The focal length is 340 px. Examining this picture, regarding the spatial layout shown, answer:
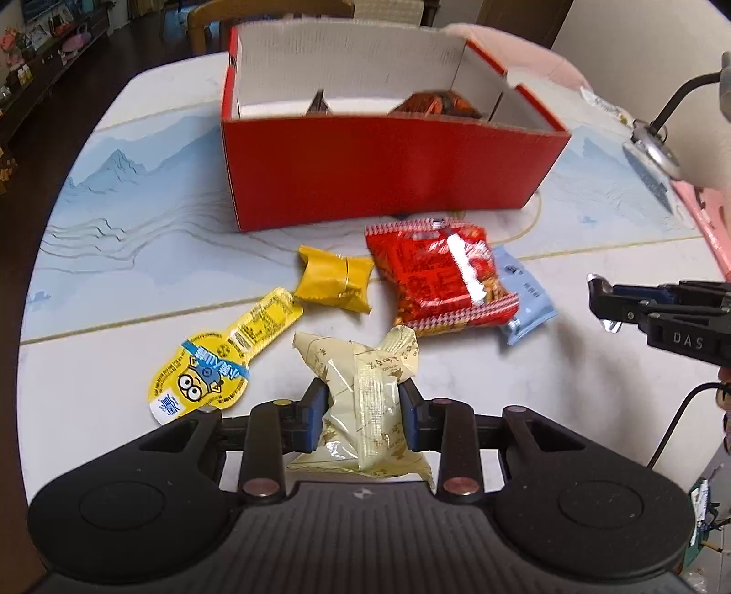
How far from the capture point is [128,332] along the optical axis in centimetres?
20.8

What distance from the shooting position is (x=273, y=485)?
0.060 m

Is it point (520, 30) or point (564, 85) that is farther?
point (520, 30)

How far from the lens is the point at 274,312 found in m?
0.221

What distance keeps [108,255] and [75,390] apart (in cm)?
11.8

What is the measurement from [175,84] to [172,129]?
5.26 inches

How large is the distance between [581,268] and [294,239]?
0.949 feet

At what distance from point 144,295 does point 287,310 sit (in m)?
0.117

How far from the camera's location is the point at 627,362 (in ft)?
0.865

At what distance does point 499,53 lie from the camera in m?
0.652

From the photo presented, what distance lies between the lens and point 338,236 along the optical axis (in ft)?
0.897

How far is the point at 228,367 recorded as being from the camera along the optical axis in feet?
0.658

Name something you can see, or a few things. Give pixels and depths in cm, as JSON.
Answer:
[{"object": "red cardboard box", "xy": [384, 168], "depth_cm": 23.2}, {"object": "cream crinkled packet", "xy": [365, 402], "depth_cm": 13.4}]

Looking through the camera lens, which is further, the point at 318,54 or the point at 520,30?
the point at 520,30

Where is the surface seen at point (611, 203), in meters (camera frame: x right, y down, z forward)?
(0.365, -0.147, 0.385)

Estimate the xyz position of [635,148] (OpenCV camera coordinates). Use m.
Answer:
(0.639, -0.363, 0.542)

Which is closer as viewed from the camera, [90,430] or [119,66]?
[90,430]

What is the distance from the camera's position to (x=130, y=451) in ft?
0.200
